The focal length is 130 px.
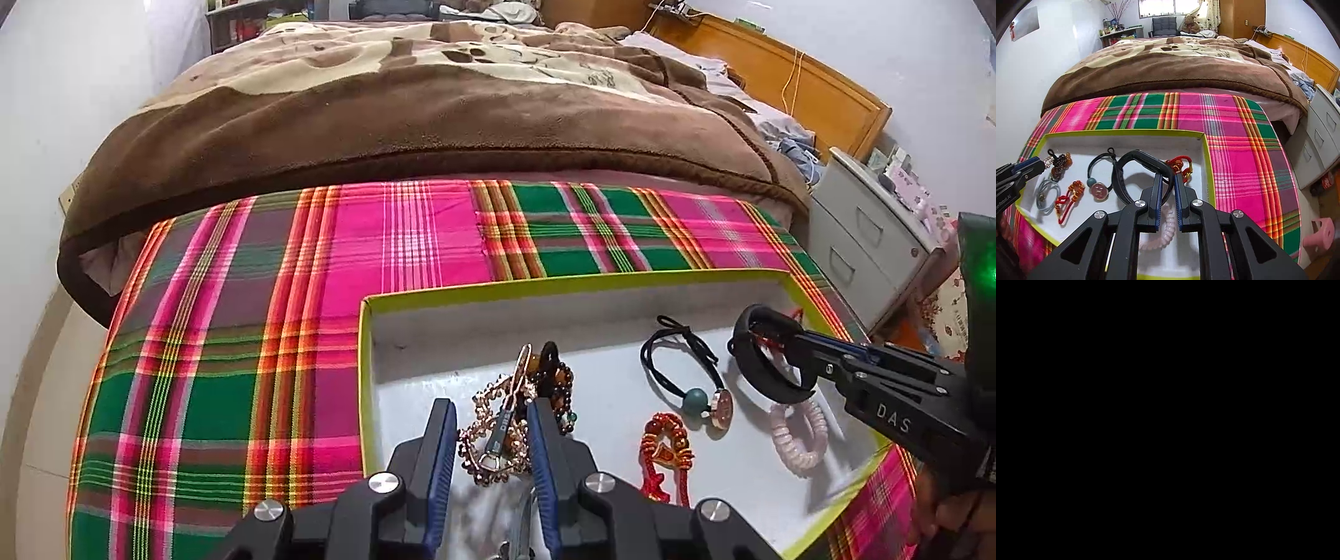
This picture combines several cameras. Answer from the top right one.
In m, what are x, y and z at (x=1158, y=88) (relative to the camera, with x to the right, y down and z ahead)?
(-0.032, -0.228, 0.503)

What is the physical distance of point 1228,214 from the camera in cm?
6.8

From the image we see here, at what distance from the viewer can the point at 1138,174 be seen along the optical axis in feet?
0.498

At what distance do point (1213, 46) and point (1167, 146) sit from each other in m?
0.997

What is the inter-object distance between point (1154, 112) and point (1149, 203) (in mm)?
172

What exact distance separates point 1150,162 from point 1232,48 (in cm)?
113.5

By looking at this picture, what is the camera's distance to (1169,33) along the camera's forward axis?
5.683 feet

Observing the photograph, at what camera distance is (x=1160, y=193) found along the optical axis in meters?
0.092

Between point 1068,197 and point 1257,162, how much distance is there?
10.20 inches

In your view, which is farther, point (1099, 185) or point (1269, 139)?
point (1269, 139)

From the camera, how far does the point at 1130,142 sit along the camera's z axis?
16.5cm

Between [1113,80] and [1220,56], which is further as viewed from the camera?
[1220,56]

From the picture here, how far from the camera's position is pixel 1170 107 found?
228 millimetres

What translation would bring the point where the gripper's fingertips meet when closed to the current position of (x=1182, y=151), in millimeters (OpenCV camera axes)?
(18, -27, 35)

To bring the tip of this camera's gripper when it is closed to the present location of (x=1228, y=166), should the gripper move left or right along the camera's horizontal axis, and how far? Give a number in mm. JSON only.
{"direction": "right", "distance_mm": 75}

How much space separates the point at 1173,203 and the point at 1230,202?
0.208 ft

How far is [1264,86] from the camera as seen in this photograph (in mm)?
451

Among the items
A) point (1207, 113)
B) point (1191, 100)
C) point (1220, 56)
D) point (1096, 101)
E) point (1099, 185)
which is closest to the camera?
point (1099, 185)

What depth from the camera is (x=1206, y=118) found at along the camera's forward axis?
206 mm

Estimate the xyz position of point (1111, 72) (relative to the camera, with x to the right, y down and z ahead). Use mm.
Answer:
(-271, -347, 534)

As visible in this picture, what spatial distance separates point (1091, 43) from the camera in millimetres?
1471

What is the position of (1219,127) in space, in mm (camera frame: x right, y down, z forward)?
(82, -27, 194)

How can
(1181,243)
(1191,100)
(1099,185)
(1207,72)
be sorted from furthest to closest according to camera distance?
(1207,72)
(1191,100)
(1099,185)
(1181,243)

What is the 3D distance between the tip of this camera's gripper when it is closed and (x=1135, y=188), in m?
0.041

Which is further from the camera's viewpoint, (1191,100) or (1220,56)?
(1220,56)

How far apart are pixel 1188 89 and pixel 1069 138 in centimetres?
45.4

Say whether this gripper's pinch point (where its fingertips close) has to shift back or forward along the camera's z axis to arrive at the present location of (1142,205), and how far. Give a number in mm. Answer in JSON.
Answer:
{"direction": "back", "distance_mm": 54}
